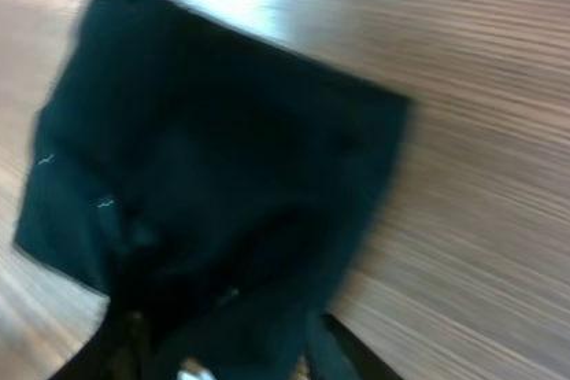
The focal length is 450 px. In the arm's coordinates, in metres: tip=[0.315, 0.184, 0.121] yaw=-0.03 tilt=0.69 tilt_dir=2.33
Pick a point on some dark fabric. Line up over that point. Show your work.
Dark fabric: at (218, 147)
Spot straight below the gripper: (371, 252)
Error right in the image ≈ -0.065 m
Error up in the image ≈ 0.050 m
Image right, in the arm's axes = (cos(yaw), sin(yaw)) = (cos(-0.03), sin(-0.03)) = (1.000, -0.030)
Image up, in the arm's axes = (-sin(yaw), cos(yaw)) = (0.030, 1.000)
Move = error right × image right + error up × image up = -0.065 × (1.000, -0.030) + 0.050 × (0.030, 1.000) = (-0.064, 0.052) m
New position = tip + move = (0.315, 0.184) + (-0.064, 0.052) = (0.251, 0.236) m
Distance to move = √((-0.064)² + 0.052²) = 0.082 m
Already lined up (within 0.02 m)? 0.082 ≥ 0.02, so no
